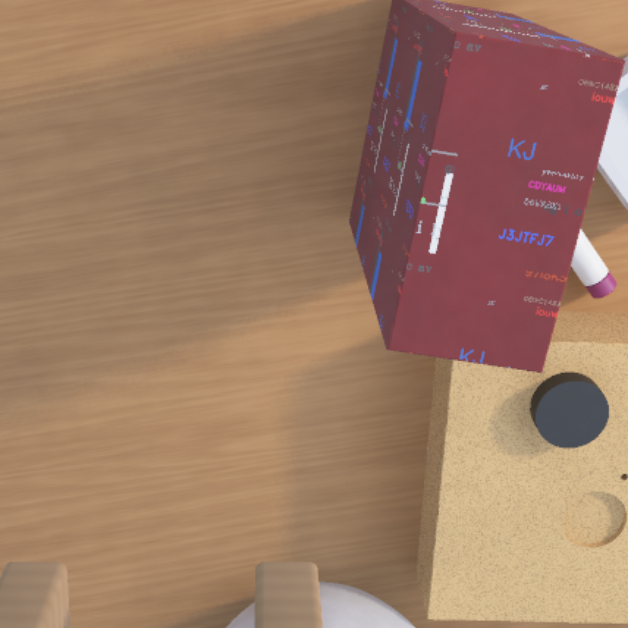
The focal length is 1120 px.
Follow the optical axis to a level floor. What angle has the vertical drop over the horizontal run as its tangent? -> 70 degrees
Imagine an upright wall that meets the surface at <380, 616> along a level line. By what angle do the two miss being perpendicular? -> 79 degrees
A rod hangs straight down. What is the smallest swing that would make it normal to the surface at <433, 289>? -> 0 degrees
